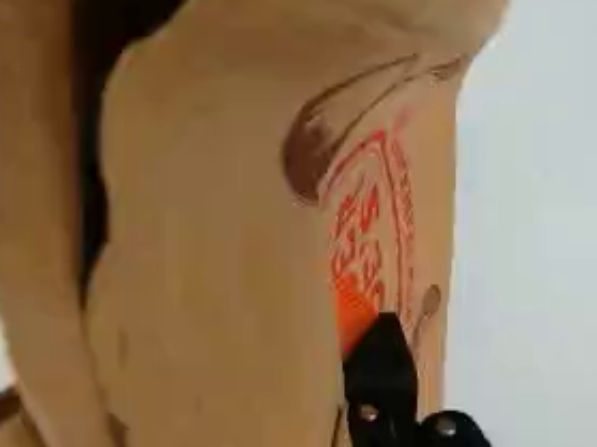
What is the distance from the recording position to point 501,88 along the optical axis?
2.872 feet

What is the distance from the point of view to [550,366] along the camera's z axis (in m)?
1.019

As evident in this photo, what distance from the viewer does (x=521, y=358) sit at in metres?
1.018

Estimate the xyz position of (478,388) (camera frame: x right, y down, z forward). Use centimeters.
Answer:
(37.4, 34.1, 104.2)

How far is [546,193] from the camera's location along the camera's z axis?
923 mm

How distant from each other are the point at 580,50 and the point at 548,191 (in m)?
0.254

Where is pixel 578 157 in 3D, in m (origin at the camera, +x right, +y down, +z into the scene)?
(0.514, -0.122, 0.899)

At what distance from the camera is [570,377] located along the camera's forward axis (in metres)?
1.022

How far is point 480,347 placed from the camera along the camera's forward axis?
1018 millimetres

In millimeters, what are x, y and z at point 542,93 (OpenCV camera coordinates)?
(433, -232, 872)

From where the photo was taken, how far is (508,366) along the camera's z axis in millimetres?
1025

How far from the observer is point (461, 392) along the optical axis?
1.047 meters

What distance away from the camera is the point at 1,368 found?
43.36 inches
